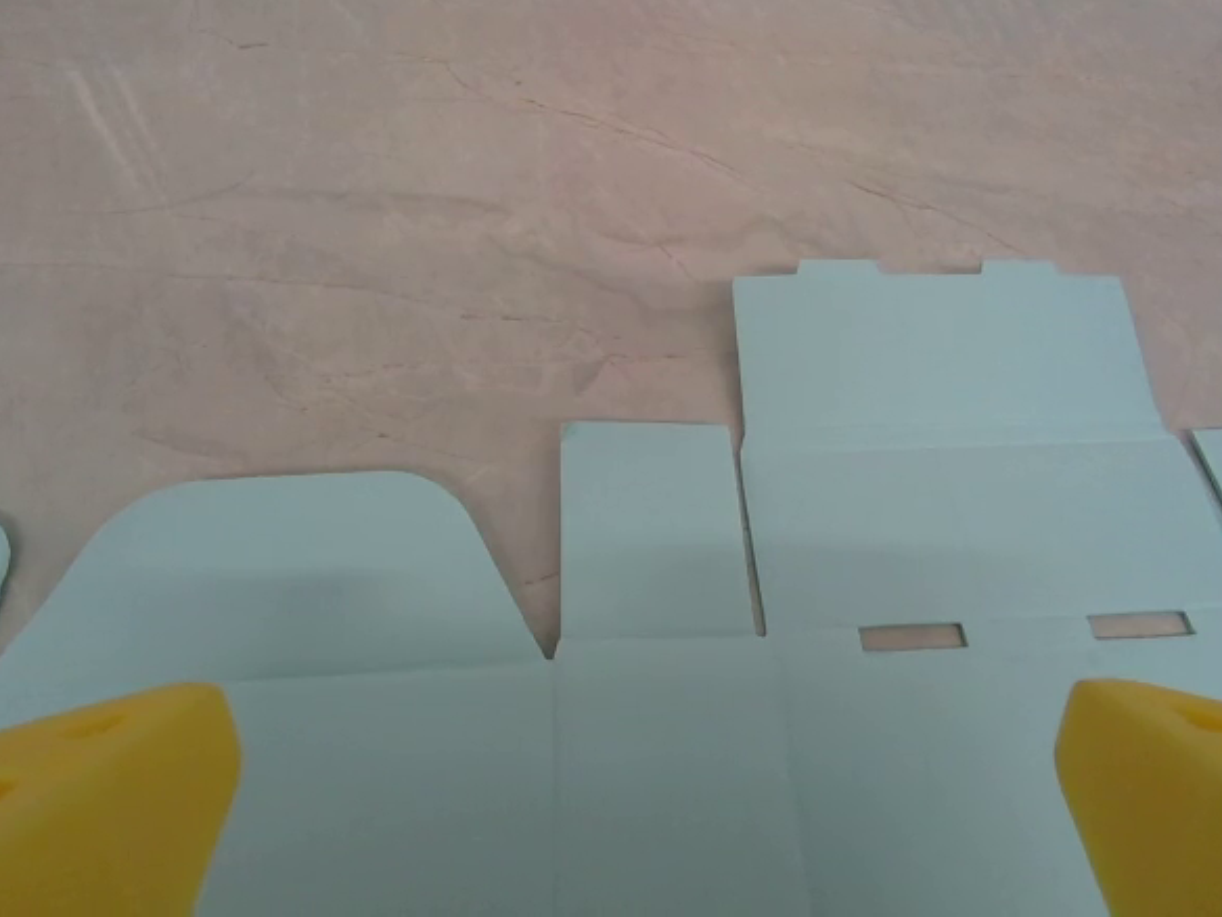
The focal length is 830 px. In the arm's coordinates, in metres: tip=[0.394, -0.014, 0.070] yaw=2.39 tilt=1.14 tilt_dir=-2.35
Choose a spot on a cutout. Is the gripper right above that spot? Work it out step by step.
Cutout: pixel (894, 635)
Going straight down, the gripper lands at: (627, 834)
Gap right in the image ~ 0.050 m
Gap up in the image ~ 0.034 m
Image right, in the arm's axes = (cos(yaw), sin(yaw)) = (cos(2.39), sin(2.39)) = (-0.731, 0.683)
Image up, in the arm's axes = (-sin(yaw), cos(yaw)) = (-0.683, -0.731)
Move = gap right * image right + gap up * image up = 0.050 * (-0.731, 0.683) + 0.034 * (-0.683, -0.731) = (-0.060, 0.009) m
Target = tip + move = (0.394, -0.014) + (-0.060, 0.009) = (0.334, -0.005) m
Distance to move = sqrt((-0.060)**2 + 0.009**2) = 0.061 m
Lined up (within 0.02 m)? 0.061 >= 0.02, so no
